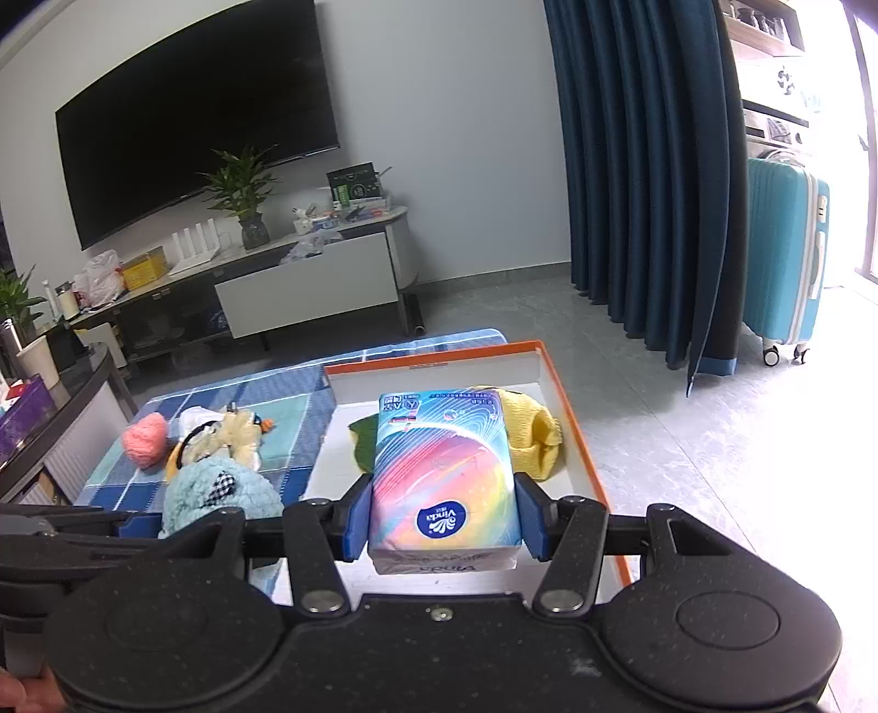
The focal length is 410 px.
### The light blue pompom: which way does the rainbow tissue pack have to move to get there, right or left?
a) left
b) right
a) left

### Destination is the light blue pompom. Moving the yellow cloth @ 532,429 there: closer to the camera or farther from the camera?
a) closer
b) farther
a) closer

### Is the rainbow tissue pack skinnier than 0.11 metres?
a) Yes
b) No
a) Yes

